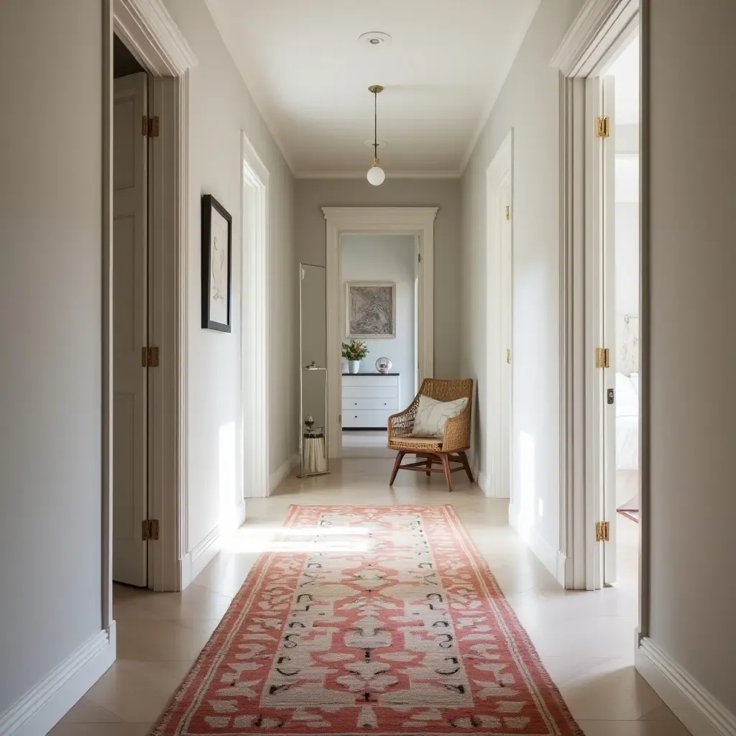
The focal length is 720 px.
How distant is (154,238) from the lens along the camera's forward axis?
3.01m

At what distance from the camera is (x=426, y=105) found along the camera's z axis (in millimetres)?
4992

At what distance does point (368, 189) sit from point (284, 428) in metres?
2.47

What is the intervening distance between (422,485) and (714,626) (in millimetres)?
3944

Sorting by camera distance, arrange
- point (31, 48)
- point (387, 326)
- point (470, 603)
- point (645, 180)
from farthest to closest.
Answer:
point (387, 326) → point (470, 603) → point (645, 180) → point (31, 48)

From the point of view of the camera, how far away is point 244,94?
14.5 ft

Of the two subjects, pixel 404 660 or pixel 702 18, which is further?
pixel 404 660

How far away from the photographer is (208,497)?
3516mm

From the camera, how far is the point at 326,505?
15.9 ft

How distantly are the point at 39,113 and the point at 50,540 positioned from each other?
1108 mm

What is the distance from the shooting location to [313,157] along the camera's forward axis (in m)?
6.31

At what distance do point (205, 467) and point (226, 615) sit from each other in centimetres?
91

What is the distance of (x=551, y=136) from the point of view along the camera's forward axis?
3.26 m

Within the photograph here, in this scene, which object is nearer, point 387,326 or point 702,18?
point 702,18

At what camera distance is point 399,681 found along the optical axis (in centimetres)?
213

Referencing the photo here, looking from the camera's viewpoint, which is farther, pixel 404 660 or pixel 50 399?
pixel 404 660

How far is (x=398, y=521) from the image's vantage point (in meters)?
4.38

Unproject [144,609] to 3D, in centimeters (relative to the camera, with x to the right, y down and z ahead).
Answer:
(-87, 94, 280)

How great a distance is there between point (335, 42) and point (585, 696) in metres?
3.47

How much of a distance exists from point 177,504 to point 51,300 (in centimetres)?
137

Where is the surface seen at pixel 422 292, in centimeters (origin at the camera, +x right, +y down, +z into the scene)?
(52, -73, 690)

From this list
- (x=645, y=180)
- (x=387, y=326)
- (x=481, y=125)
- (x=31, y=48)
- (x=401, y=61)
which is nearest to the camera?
(x=31, y=48)

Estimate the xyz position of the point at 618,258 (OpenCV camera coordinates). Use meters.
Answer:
(2.12, -0.93, 6.05)
